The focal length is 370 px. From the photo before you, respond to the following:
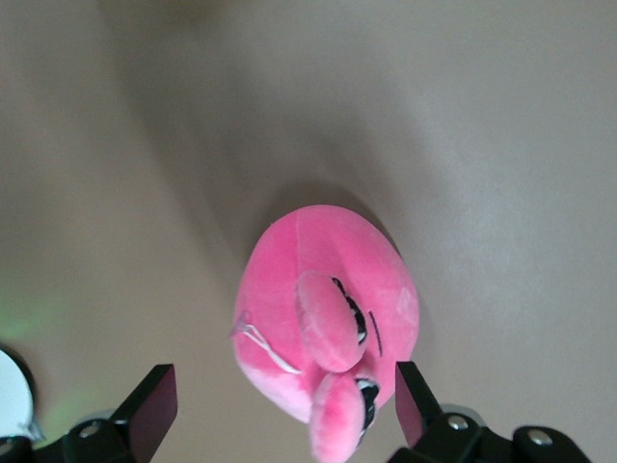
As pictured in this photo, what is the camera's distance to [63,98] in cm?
45.6

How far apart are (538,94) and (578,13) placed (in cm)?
6.5

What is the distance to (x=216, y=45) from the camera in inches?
15.40

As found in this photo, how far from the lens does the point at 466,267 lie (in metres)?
0.350

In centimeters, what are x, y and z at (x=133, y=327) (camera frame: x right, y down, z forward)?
(-22.6, 12.0, 47.3)

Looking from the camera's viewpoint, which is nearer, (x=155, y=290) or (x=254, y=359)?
(x=254, y=359)

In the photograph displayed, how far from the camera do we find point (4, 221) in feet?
1.682

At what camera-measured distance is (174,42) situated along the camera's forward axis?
404 mm

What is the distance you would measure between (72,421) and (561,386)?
61.4 cm

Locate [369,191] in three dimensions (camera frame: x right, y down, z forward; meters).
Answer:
(0.058, -0.041, 0.367)

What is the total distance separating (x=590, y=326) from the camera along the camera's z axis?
327 millimetres

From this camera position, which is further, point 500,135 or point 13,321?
point 13,321

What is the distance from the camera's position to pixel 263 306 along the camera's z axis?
0.274 m

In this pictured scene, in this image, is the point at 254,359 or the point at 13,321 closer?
the point at 254,359

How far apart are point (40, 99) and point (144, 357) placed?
13.83 inches

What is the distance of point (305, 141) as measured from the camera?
1.241 ft

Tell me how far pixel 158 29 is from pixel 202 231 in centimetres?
22.8

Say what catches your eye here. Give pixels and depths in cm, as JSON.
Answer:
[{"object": "toy", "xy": [328, 288], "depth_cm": 21.6}]
